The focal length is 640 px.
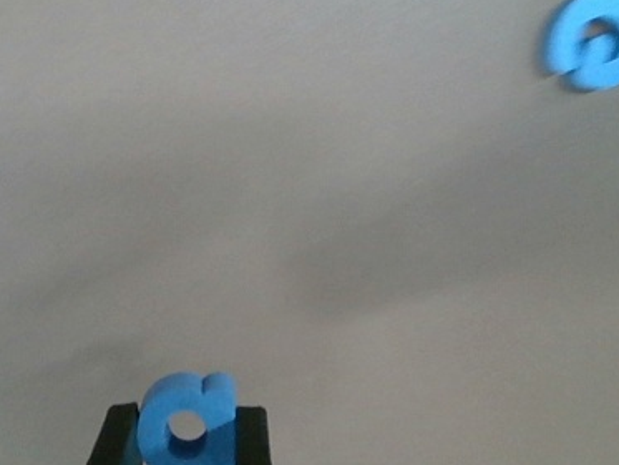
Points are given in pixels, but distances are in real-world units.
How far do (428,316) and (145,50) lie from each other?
13.8cm

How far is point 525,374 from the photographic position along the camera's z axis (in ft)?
0.842

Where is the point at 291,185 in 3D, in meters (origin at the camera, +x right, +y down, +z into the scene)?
(-0.007, -0.016, 0.221)

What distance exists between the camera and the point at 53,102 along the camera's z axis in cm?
20.1

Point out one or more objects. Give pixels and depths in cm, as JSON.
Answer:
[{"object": "small blue letter", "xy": [188, 442], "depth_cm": 15.5}]

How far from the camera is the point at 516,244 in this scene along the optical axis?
0.787ft

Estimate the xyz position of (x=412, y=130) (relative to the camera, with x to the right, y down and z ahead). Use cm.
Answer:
(3.4, -3.5, 22.2)

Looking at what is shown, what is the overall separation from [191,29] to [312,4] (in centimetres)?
4.0

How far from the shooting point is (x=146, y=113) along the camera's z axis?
207 mm

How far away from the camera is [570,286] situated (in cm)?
24.8

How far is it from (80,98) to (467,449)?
0.197 metres

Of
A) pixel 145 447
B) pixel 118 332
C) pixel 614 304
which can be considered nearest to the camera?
pixel 145 447

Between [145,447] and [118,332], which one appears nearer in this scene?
[145,447]

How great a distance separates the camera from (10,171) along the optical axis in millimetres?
206

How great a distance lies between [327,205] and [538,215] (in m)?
0.075

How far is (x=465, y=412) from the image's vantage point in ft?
0.847

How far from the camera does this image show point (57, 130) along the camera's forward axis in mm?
204

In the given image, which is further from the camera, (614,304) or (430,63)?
(614,304)
